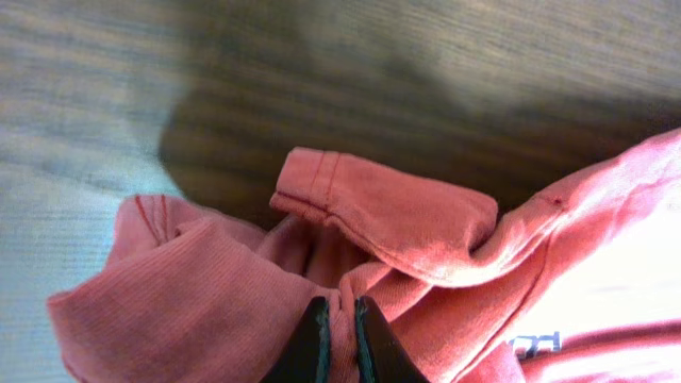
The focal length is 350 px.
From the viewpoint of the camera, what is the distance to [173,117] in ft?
0.452

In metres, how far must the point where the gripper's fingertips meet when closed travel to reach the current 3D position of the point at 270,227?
0.075

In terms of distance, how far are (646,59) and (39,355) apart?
0.345m

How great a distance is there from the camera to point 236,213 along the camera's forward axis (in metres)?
0.157

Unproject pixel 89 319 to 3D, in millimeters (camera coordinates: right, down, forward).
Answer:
(-62, 31, 83)

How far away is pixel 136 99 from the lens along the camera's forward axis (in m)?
0.132

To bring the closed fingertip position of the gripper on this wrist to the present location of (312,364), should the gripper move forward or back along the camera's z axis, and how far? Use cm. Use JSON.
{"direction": "back", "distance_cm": 3.6}

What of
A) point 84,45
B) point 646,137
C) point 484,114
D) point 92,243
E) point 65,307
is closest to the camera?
point 65,307

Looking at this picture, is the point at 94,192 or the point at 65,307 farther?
the point at 94,192

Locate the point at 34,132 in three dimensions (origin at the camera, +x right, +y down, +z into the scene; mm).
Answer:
(-114, -22, 126)

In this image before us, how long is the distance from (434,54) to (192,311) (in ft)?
0.473

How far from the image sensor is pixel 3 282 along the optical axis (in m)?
0.138

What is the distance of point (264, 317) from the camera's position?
0.308 feet

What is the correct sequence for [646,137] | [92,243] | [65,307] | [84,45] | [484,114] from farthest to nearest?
[646,137] → [484,114] → [92,243] → [84,45] → [65,307]

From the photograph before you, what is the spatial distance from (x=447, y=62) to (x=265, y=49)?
0.277 ft

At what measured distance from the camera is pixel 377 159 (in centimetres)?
16.8

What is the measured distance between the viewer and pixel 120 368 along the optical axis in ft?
0.283

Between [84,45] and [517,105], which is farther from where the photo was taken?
[517,105]

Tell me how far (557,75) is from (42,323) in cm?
27.4

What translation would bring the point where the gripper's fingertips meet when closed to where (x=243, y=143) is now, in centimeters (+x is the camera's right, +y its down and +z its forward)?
(-4.2, -5.5, 5.3)

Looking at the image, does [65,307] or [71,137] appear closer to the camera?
[65,307]

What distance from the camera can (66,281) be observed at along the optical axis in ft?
0.475

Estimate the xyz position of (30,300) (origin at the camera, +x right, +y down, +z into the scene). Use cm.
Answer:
(-13.1, 4.5, 14.3)

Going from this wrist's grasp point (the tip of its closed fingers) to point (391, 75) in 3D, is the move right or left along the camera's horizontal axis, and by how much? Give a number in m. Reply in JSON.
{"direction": "right", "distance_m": 0.023}

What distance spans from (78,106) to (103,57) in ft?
0.068

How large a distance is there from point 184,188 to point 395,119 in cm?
10.0

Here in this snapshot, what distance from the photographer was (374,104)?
0.160 metres
